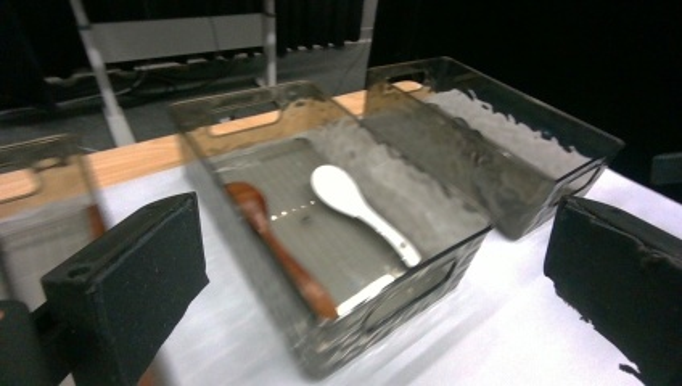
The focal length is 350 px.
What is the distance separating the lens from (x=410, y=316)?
0.264m

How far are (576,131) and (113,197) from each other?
50.0cm

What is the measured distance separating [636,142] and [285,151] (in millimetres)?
964

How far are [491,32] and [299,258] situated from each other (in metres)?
1.188

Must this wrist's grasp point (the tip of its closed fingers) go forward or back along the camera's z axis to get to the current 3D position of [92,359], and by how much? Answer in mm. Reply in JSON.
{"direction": "back", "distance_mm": 54}

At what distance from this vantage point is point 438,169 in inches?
15.52

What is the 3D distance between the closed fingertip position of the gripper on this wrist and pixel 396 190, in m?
0.218

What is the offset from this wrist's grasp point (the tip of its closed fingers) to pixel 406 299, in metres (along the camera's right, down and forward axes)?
(0.033, 0.063, 0.118)

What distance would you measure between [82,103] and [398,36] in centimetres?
146.7

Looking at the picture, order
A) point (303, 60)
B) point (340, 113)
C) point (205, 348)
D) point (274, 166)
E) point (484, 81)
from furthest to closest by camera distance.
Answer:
point (303, 60)
point (484, 81)
point (274, 166)
point (340, 113)
point (205, 348)

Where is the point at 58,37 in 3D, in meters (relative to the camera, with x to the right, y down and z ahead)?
(-1.341, -0.741, 1.646)

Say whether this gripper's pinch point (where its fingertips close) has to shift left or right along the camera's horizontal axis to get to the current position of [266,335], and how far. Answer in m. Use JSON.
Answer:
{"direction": "left", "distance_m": 0.063}

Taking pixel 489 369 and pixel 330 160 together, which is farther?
pixel 330 160

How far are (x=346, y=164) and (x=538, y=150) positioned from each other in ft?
0.839

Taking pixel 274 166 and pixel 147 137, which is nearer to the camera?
pixel 274 166

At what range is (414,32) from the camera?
1.406 meters

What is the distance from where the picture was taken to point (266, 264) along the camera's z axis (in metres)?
0.211

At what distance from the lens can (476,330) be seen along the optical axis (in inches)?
10.55

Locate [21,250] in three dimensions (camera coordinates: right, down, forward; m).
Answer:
(-0.250, 0.044, 0.272)

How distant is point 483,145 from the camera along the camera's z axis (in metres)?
0.336

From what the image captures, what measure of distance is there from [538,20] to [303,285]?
114.5 centimetres

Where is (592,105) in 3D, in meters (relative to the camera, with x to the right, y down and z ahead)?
(0.702, -0.247, 0.966)

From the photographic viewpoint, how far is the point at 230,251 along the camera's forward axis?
0.293 metres

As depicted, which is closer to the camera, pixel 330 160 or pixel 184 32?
pixel 330 160

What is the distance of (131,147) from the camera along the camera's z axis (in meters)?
0.421

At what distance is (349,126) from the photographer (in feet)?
1.159

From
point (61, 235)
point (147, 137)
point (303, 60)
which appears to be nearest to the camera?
point (61, 235)
